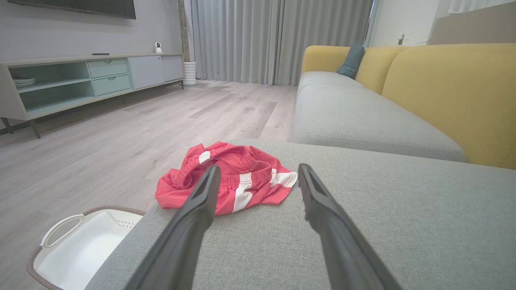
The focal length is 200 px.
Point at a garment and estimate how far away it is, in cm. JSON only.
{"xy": [256, 180], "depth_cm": 31.0}
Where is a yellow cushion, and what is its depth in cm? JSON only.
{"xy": [450, 81], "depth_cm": 79.5}
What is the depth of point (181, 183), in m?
0.312
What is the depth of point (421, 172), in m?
0.391
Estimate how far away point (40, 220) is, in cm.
72.1
